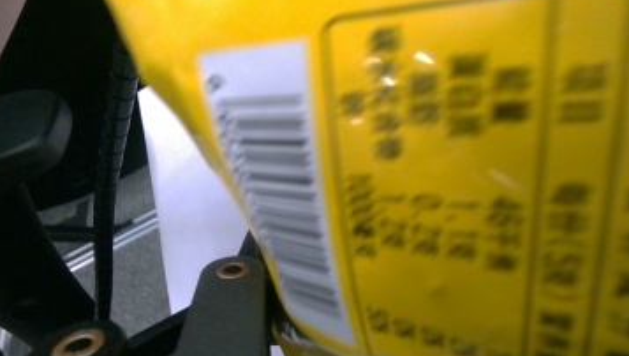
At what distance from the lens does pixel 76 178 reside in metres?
1.230

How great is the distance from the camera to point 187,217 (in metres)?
0.249

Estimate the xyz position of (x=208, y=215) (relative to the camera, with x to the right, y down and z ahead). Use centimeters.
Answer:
(-6.6, 2.4, 24.4)

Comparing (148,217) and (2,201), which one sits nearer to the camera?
(2,201)

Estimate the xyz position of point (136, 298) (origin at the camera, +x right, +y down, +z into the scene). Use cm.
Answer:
(-50.9, 34.7, 110.5)

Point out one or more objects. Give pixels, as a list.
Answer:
- pouch (487, 155)

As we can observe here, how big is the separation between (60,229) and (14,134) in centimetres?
121.4

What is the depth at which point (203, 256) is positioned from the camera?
22.4 cm

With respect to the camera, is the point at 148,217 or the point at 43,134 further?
the point at 148,217

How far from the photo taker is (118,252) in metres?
1.218

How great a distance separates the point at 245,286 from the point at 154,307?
113.4cm

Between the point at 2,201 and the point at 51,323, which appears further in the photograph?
the point at 51,323

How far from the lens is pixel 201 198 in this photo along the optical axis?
25.6cm

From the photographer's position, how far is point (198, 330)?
6.7 cm

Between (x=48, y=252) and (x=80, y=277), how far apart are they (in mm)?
1121

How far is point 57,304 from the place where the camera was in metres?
0.241

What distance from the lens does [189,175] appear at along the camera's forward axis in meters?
0.276

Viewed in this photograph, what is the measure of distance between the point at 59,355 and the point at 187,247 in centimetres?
17.2
